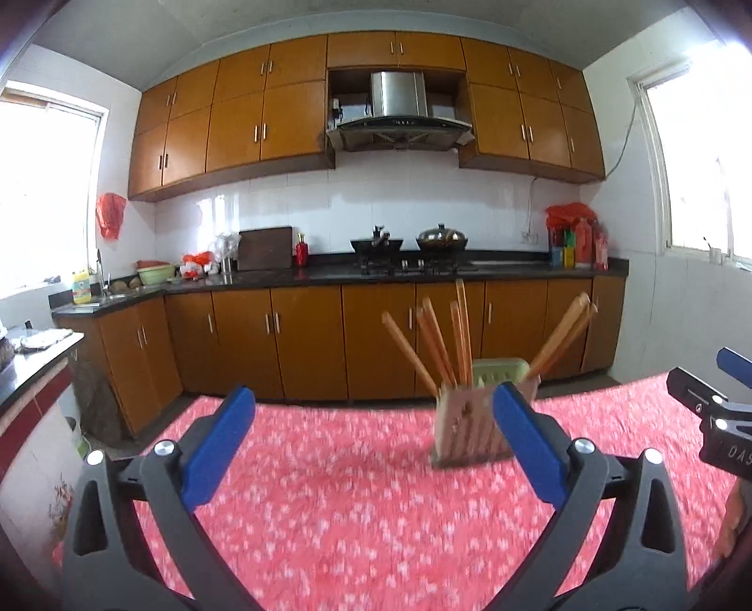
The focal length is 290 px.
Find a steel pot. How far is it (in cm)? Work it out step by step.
Position in the image: (440, 238)
Edges: (417, 237), (466, 237)
Size in the image = 466 − 417 = 49 px
Real size ≈ 27.7 cm
Depth = focal length × real size ÷ size in the image = 290 × 27.7 ÷ 49 = 163.9 cm
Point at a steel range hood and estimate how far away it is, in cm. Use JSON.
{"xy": [398, 121], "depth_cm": 132.0}
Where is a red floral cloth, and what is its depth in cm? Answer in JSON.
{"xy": [330, 510], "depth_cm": 27.6}
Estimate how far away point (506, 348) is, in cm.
146.5
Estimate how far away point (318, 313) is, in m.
1.407
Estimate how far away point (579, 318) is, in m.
0.260
